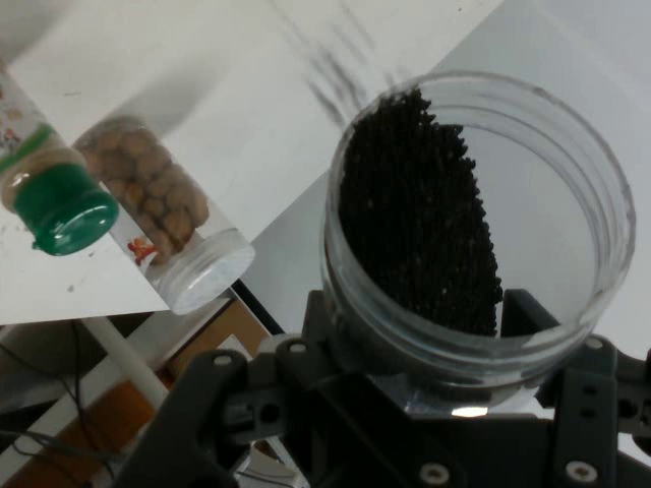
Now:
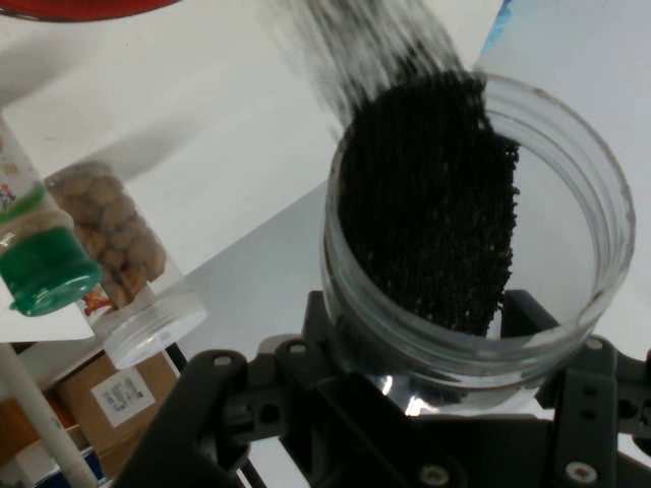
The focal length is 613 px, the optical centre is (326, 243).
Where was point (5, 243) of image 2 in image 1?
[17, 184]
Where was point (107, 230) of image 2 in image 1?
[143, 180]
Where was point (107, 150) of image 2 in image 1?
[132, 103]
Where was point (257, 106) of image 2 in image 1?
[280, 36]
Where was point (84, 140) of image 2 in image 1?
[105, 93]
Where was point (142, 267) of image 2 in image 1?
[183, 212]
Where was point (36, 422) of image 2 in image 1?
[151, 398]
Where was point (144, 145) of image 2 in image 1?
[170, 93]
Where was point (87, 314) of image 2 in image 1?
[139, 265]
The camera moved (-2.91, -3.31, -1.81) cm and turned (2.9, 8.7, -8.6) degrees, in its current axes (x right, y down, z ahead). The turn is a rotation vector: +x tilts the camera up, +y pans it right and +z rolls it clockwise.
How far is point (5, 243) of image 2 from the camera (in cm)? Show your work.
Match in image 1: (17, 184)
Lens distortion: small
Without the rotation = (17, 184) rotated by (-2.9, -8.7, 8.6) degrees = (-96, 154)
Shift in x = -96 - 5 = -101 px
Pixels from centre = -96 - 326 = -422 px
Depth = (focal length * move right - pixels from centre * move ahead) / shift = (613 * (-2.91) - (-422) * (-1.81)) / (-101) = (-1783.83 - 763.82) / (-101) = -2547.65 / (-101) = 25.2 cm
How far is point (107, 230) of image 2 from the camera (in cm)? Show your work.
Match in image 1: (143, 180)
Lens distortion: small
Without the rotation = (143, 180) rotated by (-2.9, -8.7, 8.6) degrees = (48, 173)
Shift in x = 48 - 107 = -59 px
Pixels from centre = 48 - 326 = -278 px
Depth = (focal length * move right - pixels from centre * move ahead) / shift = (613 * (-2.91) - (-278) * (-1.81)) / (-59) = (-1783.83 - 503.18) / (-59) = -2287.01 / (-59) = 38.8 cm
